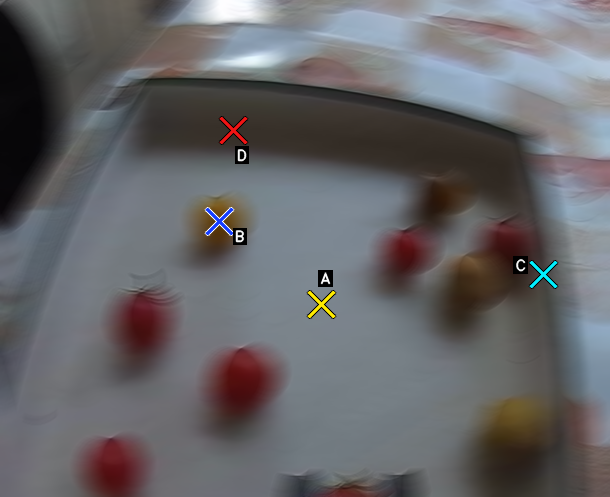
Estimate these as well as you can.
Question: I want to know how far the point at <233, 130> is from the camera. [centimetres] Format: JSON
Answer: {"result_cm": 24.6}

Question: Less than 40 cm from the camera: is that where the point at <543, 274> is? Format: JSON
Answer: {"result": true}

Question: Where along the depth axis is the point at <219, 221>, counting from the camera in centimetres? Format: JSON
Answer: {"result_cm": 19.5}

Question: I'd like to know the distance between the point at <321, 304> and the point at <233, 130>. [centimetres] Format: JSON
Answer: {"result_cm": 11.4}

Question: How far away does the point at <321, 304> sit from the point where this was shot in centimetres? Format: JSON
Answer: {"result_cm": 19.2}

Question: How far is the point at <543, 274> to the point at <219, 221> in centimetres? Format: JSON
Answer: {"result_cm": 14.2}

